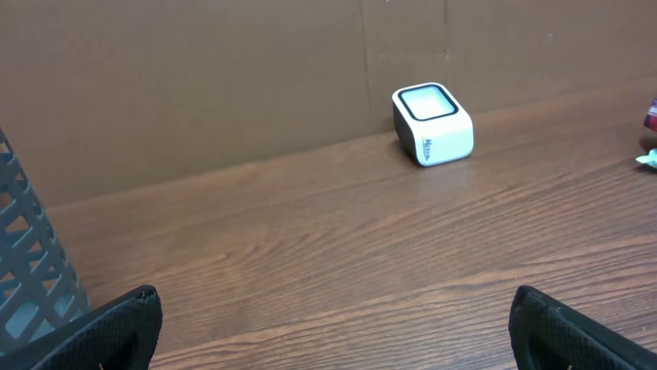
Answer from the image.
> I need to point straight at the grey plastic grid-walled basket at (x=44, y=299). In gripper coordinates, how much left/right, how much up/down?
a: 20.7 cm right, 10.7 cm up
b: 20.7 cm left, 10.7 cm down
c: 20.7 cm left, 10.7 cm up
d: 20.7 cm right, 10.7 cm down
b: 20.7 cm left, 10.7 cm down
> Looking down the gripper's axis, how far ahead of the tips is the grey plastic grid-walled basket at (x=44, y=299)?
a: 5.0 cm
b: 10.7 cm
b: 10.7 cm
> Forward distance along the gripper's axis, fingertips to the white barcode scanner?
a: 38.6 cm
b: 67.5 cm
a: 38.6 cm
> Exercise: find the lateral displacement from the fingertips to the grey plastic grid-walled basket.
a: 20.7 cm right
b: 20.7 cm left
b: 20.7 cm left
